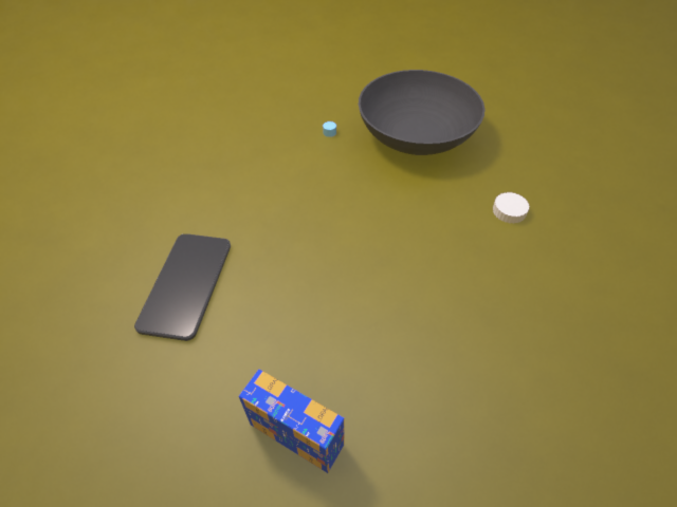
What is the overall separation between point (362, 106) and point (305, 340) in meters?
0.379

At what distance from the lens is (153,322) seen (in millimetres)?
536

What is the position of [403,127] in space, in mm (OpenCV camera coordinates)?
(102, -197, 760)

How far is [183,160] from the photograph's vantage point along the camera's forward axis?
2.362 feet

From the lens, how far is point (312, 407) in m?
0.411

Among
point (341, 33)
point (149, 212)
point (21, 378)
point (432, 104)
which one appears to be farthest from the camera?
point (341, 33)

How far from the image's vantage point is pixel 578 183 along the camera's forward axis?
2.247 feet

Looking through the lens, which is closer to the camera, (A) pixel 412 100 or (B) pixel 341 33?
(A) pixel 412 100

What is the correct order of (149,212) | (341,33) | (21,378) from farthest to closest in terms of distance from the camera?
(341,33), (149,212), (21,378)

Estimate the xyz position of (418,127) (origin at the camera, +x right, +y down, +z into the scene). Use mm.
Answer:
(125, -197, 760)

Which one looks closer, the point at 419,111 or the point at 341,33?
the point at 419,111

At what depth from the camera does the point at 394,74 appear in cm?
76.5

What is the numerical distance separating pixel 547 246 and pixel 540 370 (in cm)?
17.5

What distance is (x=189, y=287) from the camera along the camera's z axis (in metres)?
0.565

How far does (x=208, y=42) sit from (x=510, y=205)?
655 millimetres

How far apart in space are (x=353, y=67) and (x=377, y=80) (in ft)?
0.479

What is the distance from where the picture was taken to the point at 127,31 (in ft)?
3.165

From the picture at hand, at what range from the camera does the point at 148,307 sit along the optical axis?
548mm

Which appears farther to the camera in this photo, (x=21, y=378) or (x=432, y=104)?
(x=432, y=104)

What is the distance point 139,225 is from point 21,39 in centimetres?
60.3

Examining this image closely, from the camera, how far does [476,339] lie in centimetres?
53.1

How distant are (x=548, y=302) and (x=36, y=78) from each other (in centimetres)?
90.7

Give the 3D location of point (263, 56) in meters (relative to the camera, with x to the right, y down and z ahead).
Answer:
(-0.138, -0.365, 0.902)
